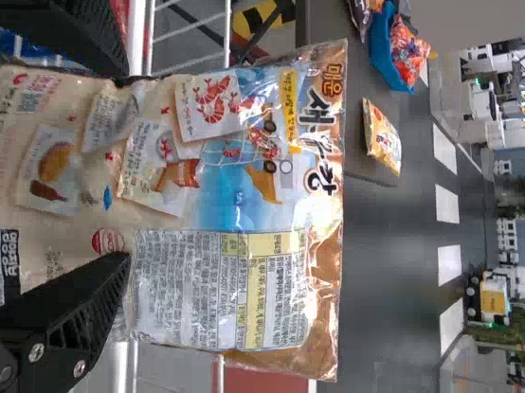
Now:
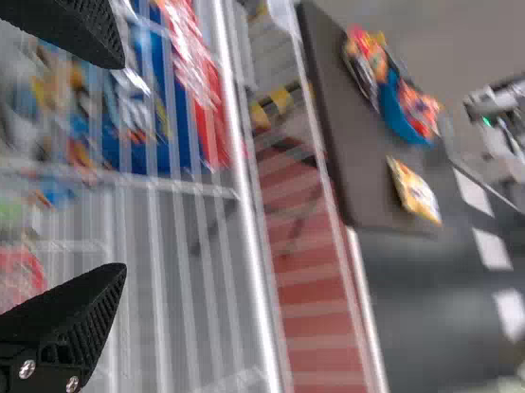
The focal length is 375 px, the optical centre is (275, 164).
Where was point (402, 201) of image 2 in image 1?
[367, 147]
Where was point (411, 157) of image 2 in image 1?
[389, 103]
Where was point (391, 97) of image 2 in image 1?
[383, 31]
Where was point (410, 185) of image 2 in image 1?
[379, 131]
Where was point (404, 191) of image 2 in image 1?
[371, 137]
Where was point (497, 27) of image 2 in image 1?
out of view
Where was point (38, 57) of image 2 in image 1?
out of view
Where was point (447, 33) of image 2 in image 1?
out of view
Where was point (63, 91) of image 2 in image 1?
out of view
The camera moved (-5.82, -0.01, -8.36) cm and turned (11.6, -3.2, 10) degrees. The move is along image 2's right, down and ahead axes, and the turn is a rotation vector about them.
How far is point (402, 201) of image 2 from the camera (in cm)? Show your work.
In image 1: (367, 147)
Lens distortion: small
With the camera's turn undone = (367, 147) rotated by (-11.6, 3.2, -10) degrees = (392, 205)
Parallax in x = 392 − 402 = -10 px
Pixels from centre = 392 − 275 = 117 px
Depth = (focal length × move right − pixels from centre × move ahead) / parallax = (375 × (-5.82) − 117 × (-8.36)) / (-10) = (-2182.5 − (-978.12)) / (-10) = -1204.38 / (-10) = 120.4 cm
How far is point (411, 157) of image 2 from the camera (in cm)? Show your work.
In image 1: (389, 103)
Lens distortion: small
With the camera's turn undone = (389, 103) rotated by (-11.6, 3.2, -10) degrees = (404, 158)
Parallax in x = 404 − 411 = -7 px, too small to triangulate
Depth ≈ 149.3 cm
